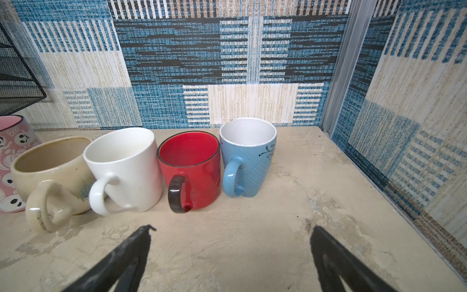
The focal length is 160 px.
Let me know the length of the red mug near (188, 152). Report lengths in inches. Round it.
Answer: 5 inches.
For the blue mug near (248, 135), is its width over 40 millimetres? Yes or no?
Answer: Yes.
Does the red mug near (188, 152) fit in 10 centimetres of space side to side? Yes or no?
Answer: Yes.
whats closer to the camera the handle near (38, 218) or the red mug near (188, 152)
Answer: The handle.
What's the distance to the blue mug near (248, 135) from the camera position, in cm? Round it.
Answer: 27 centimetres.
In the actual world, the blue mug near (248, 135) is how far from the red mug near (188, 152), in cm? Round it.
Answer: 11 centimetres.
